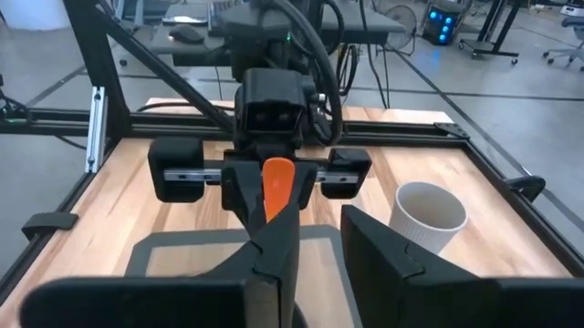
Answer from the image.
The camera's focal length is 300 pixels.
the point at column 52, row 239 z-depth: 38 centimeters
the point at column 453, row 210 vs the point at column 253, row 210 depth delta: 14 centimeters
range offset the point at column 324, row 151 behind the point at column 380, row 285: 52 centimeters
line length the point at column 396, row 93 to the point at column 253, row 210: 296 centimeters
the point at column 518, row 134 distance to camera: 242 centimeters
